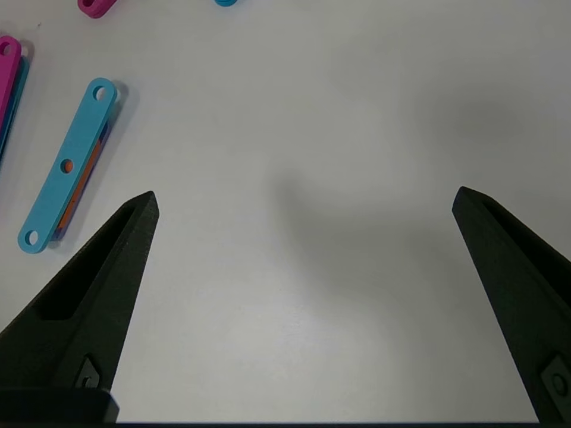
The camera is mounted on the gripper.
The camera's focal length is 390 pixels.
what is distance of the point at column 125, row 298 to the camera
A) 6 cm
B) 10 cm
B
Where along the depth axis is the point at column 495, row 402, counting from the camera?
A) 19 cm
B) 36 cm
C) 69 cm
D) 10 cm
A
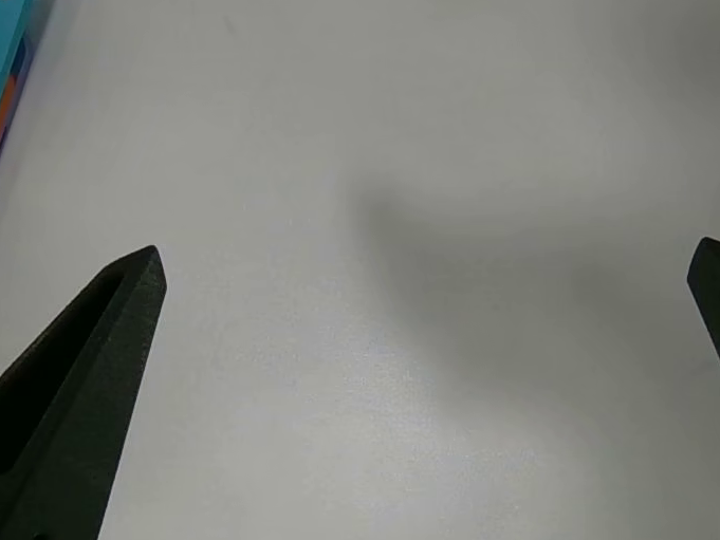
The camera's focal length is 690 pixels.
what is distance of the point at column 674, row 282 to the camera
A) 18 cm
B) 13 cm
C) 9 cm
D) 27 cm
A
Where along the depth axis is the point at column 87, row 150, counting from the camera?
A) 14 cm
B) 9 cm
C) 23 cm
C
